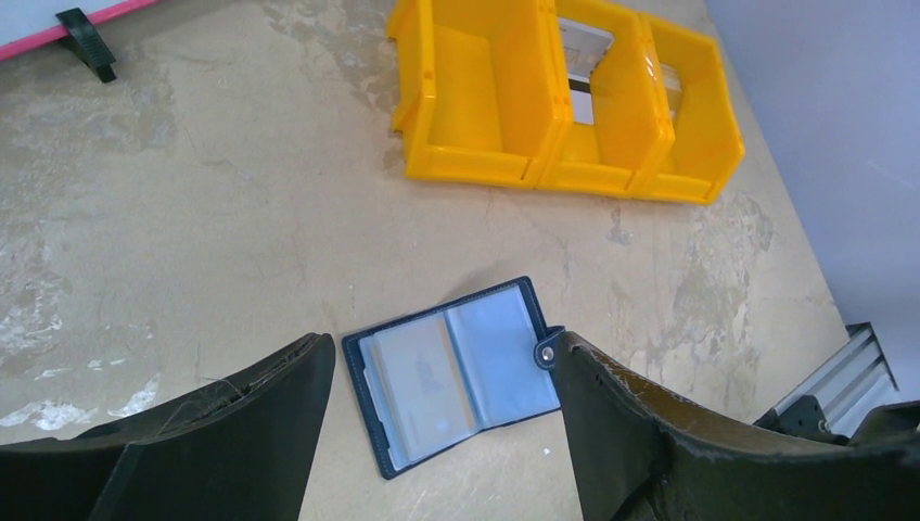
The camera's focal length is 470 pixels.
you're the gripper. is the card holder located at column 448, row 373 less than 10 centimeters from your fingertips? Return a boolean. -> false
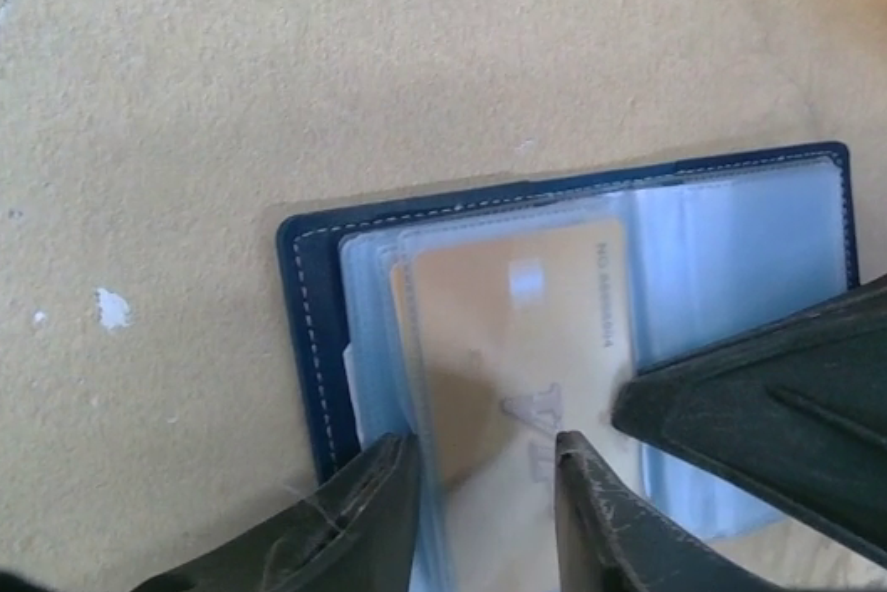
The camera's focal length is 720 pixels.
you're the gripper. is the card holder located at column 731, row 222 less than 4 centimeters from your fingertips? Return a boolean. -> false
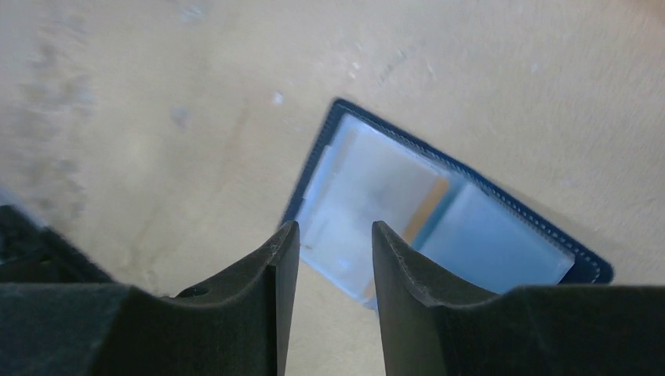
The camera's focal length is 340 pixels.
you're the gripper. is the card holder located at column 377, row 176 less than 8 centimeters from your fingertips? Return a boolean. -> true
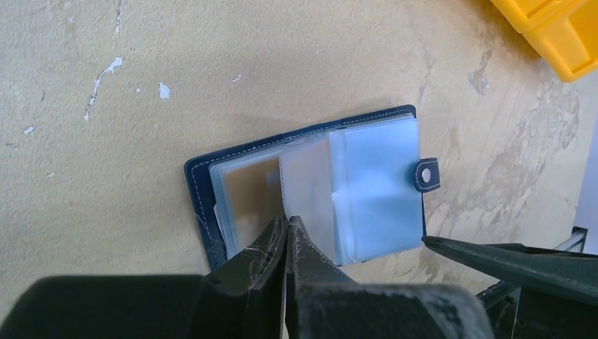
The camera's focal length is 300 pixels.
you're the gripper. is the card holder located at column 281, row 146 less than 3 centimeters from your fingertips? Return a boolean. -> false
